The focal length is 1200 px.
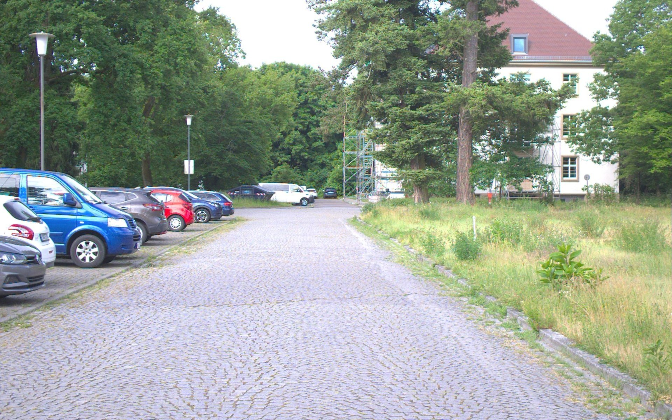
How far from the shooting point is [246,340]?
1194 cm

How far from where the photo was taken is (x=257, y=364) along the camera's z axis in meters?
10.2

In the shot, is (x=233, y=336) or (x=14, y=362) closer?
(x=14, y=362)

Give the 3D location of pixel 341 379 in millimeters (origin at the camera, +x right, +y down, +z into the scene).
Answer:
(62, 1374, 9549)

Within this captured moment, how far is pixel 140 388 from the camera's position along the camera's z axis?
29.9 ft

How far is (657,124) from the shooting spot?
223 feet

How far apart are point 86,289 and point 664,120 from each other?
54119mm

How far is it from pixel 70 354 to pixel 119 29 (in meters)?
62.9

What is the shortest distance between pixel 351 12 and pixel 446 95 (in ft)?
22.4

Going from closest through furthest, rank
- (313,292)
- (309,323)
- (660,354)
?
1. (660,354)
2. (309,323)
3. (313,292)

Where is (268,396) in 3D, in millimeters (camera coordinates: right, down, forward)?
(-479, 1390, 8816)

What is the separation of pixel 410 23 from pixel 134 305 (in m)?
51.5

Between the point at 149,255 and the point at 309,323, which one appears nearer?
the point at 309,323

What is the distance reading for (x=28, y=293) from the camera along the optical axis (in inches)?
624

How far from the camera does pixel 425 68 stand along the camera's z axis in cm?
6423

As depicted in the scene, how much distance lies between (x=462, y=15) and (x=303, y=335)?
51653 millimetres

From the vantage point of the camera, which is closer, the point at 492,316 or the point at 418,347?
the point at 418,347

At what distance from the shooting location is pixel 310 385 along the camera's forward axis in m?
9.12

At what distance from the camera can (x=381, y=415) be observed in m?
8.00

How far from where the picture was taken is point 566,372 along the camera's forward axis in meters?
10.6

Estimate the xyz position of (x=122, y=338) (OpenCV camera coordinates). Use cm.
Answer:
(-217, 135, 1231)

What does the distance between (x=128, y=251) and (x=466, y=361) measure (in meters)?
14.2

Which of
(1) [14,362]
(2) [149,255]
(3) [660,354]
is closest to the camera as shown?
(3) [660,354]
